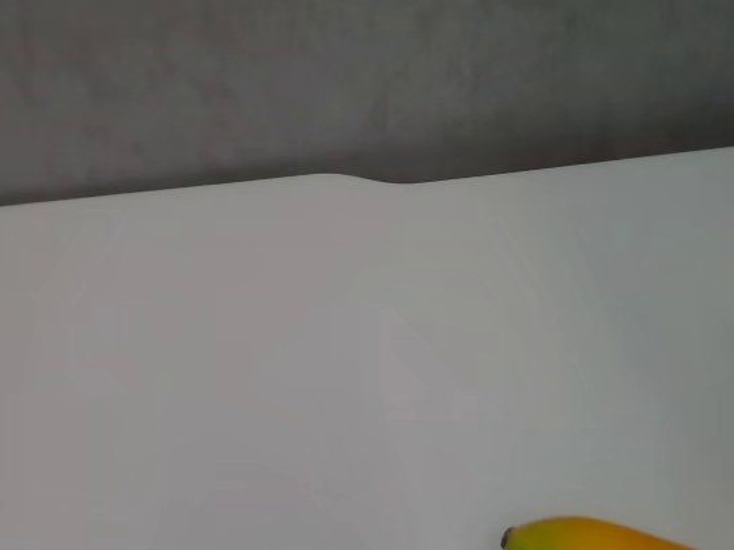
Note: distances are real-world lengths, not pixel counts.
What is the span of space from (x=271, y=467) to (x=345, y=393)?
5.4cm

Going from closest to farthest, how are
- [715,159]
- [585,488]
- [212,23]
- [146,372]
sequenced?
[585,488], [146,372], [212,23], [715,159]

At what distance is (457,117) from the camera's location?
0.551 metres

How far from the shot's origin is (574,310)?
44.1 cm

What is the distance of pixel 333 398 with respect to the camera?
0.394 meters

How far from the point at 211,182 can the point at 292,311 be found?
0.160 m

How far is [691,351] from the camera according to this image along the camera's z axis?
1.364ft

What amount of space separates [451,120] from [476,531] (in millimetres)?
301

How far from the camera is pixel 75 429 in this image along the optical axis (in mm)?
383

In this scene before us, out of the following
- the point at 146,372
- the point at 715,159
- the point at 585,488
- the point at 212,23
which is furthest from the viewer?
the point at 715,159

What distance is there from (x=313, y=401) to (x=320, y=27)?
228 mm

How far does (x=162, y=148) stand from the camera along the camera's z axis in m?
0.537

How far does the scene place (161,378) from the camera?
40.7 cm

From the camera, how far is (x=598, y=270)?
467mm

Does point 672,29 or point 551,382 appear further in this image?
point 672,29

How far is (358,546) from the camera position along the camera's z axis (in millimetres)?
330

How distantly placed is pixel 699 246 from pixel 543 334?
0.127 m

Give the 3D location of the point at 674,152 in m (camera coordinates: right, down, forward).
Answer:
(0.222, -0.088, 0.600)

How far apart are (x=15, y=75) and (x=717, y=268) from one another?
416mm

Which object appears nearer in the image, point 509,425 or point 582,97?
point 509,425

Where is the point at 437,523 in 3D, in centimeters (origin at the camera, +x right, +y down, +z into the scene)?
(2.9, 10.2, 33.8)

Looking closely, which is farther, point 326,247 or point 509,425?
point 326,247

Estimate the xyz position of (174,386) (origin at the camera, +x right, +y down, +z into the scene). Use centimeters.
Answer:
(-9.3, 5.4, 40.2)
